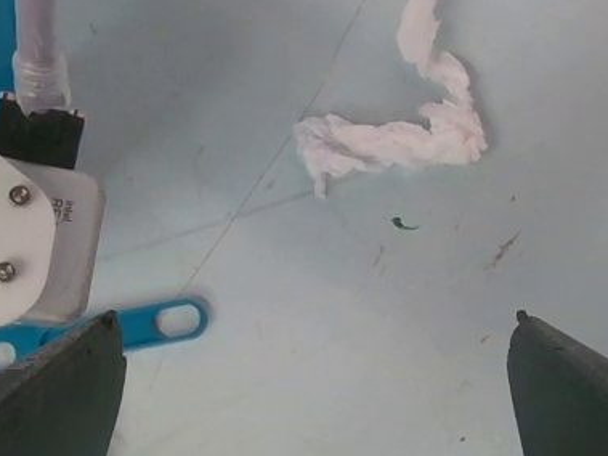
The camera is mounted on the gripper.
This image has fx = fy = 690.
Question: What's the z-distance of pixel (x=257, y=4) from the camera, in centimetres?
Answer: About 35.2 centimetres from the camera.

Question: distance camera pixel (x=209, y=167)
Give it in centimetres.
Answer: Pixel (x=209, y=167) sits about 33.4 centimetres away.

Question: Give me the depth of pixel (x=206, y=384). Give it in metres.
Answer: That's 0.310 metres.

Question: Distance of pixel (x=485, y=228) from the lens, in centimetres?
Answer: Maybe 31.2 centimetres.

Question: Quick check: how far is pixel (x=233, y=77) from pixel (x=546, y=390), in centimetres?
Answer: It's about 25.6 centimetres.

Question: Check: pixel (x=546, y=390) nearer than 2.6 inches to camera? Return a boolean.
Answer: False

